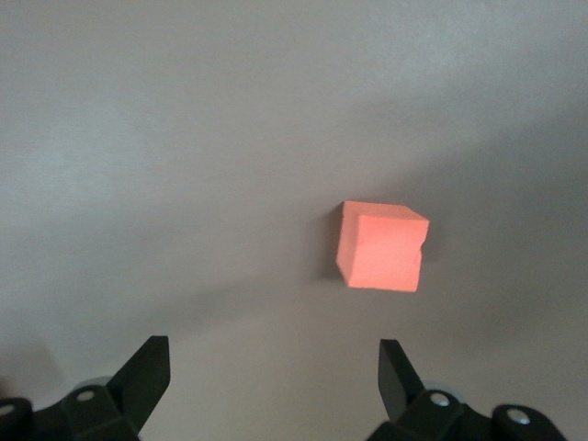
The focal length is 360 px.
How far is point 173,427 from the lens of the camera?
0.396 meters

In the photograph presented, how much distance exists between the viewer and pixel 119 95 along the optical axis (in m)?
0.304

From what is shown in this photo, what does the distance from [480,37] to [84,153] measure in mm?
362

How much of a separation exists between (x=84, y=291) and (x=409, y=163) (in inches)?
13.34

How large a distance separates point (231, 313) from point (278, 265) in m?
0.071

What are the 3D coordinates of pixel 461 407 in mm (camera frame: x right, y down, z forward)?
(48, 53, 102)

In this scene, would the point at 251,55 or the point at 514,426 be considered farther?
the point at 251,55

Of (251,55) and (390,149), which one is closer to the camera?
(251,55)

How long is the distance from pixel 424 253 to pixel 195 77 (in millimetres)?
269

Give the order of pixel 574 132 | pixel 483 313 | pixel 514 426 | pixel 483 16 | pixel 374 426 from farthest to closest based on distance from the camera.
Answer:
1. pixel 374 426
2. pixel 483 313
3. pixel 574 132
4. pixel 483 16
5. pixel 514 426

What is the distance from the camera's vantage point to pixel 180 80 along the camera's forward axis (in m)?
0.304

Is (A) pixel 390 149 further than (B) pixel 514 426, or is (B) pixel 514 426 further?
(A) pixel 390 149

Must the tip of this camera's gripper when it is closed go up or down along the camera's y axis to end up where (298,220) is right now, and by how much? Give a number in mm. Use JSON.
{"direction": "up", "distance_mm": 66}

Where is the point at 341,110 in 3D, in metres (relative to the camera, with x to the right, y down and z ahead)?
(0.039, -0.101, 0.316)

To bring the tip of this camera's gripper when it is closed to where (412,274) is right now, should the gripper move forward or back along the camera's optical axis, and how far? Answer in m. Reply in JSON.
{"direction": "forward", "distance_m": 0.131}

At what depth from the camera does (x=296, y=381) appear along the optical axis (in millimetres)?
386

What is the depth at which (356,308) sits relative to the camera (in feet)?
1.205

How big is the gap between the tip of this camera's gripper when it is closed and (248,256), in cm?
19.0

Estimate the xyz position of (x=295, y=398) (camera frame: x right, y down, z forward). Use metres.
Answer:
(-0.002, 0.192, 0.392)

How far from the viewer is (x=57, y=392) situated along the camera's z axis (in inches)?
14.89

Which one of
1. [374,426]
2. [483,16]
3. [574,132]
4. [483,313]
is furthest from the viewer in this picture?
[374,426]

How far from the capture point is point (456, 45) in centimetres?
30.6

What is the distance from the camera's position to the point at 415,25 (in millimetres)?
300

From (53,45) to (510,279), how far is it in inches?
18.72

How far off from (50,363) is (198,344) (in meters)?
0.156

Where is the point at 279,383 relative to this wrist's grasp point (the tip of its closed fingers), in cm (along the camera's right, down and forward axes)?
(-0.8, 11.1, 22.2)

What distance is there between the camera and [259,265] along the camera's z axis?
351 mm
